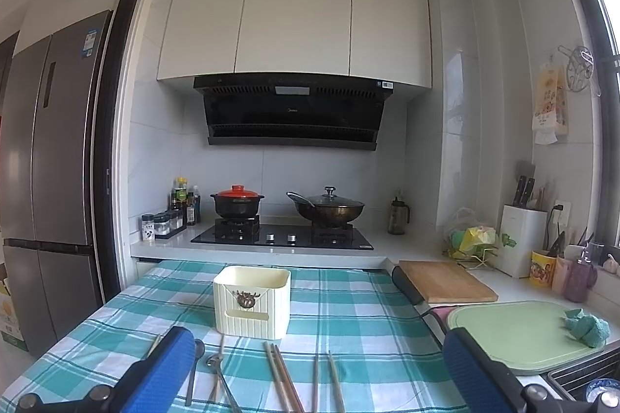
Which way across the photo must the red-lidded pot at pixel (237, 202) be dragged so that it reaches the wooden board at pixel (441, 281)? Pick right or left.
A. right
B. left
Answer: A
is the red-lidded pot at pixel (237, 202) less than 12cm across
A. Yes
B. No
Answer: B
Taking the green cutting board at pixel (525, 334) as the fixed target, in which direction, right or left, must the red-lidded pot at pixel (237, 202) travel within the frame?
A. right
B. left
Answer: A
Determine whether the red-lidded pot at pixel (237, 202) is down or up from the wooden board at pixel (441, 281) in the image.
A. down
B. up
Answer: B
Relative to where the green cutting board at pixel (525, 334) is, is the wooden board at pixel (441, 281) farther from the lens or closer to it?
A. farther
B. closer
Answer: A
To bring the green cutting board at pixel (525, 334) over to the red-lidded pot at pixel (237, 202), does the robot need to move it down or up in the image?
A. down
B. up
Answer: B
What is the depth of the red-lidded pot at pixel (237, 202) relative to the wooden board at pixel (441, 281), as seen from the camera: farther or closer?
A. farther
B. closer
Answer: A
